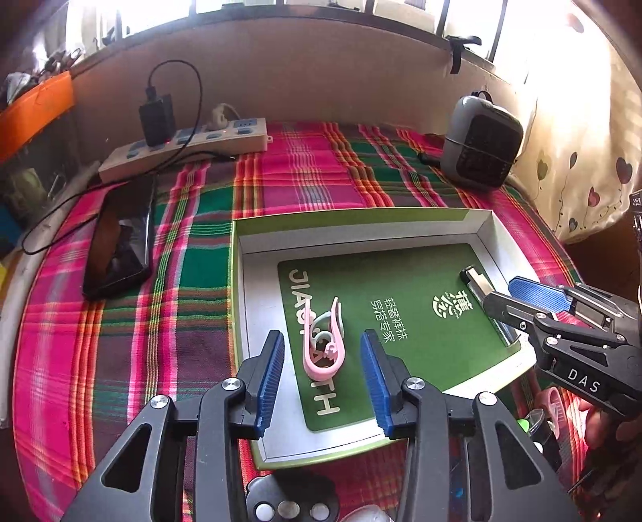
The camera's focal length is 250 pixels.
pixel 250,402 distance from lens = 7.3 centimetres.
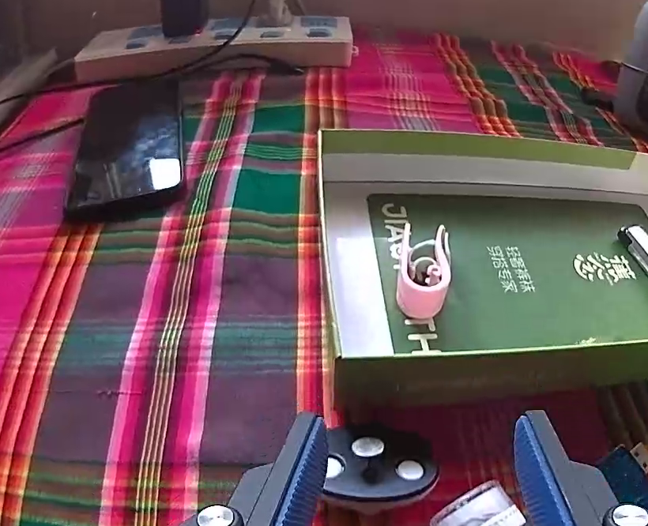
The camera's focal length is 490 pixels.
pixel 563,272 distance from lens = 23.4 centimetres.
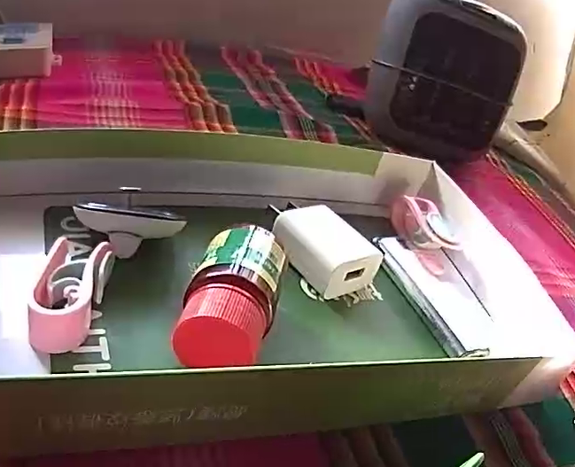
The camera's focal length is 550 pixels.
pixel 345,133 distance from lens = 41.7 centimetres.
